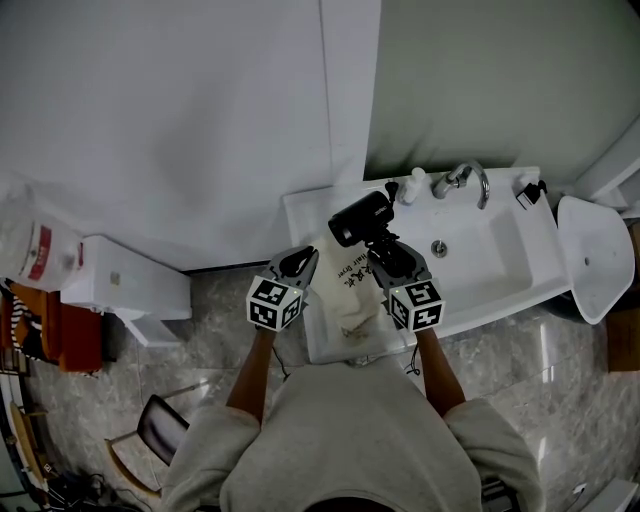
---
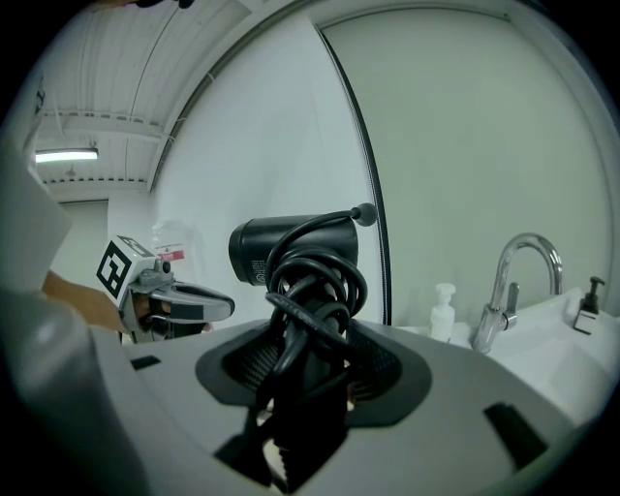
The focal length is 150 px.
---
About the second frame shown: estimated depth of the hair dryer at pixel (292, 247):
11.4 centimeters
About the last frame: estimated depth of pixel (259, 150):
48.6 centimeters
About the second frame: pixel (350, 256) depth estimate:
11.8 centimeters
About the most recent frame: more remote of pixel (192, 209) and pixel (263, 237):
Pixel (192, 209)
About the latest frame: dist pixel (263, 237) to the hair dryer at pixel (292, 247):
2.9 centimeters
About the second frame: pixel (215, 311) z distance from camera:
15.5 centimeters
